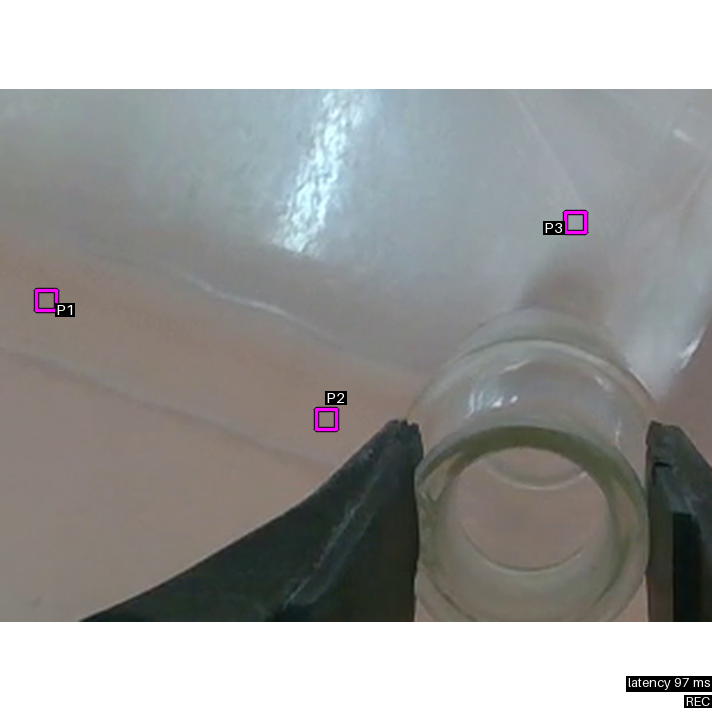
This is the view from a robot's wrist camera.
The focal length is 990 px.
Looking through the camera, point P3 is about 9 inches away.
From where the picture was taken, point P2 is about 10 inches away.
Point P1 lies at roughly 11 inches from the camera.
